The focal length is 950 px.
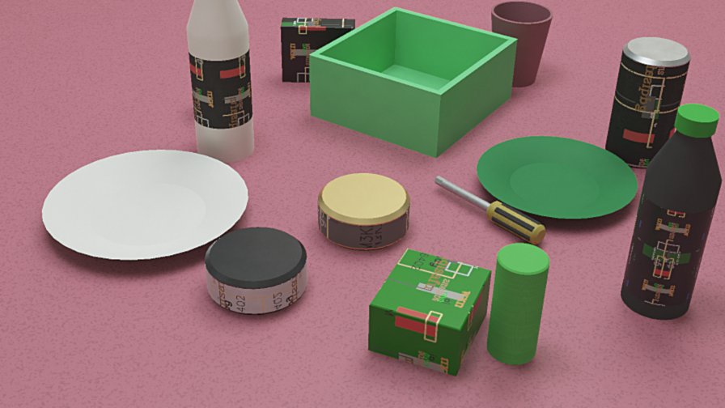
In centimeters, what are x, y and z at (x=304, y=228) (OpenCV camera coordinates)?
(-5.4, 2.3, 88.3)

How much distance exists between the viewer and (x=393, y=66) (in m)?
1.178

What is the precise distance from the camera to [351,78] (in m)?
1.012

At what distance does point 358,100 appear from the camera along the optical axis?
1.021m

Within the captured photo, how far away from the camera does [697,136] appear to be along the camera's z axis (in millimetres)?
702

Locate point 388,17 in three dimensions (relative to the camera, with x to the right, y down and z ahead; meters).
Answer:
(0.032, -0.223, 1.135)

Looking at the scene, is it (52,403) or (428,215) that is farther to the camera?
(428,215)

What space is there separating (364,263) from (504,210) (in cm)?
14.3

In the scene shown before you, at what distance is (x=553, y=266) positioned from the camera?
840 millimetres

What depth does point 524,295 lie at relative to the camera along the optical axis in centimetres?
69.4

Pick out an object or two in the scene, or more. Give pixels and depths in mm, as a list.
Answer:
- can (256, 270): 769 mm
- cup (523, 35): 1096 mm
- plate (557, 176): 961 mm

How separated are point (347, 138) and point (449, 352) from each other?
1.233 feet

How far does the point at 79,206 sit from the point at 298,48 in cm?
35.0

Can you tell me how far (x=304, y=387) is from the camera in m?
0.708

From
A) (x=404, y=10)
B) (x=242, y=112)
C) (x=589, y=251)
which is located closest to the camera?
(x=589, y=251)

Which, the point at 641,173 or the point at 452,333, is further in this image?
the point at 641,173

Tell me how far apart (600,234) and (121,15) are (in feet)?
2.481

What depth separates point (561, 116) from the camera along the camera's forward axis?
1.080m
